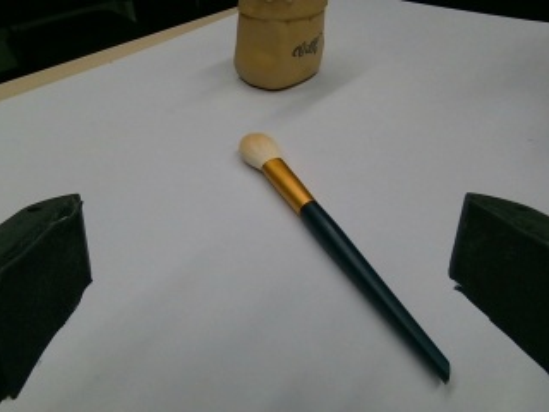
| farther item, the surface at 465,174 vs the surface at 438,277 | The surface at 465,174. |
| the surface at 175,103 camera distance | 32 cm. |
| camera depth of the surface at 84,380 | 14 cm. |
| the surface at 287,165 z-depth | 25 cm. |
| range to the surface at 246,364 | 15 cm. |
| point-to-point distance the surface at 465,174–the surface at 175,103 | 23 cm. |
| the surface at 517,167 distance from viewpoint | 26 cm. |
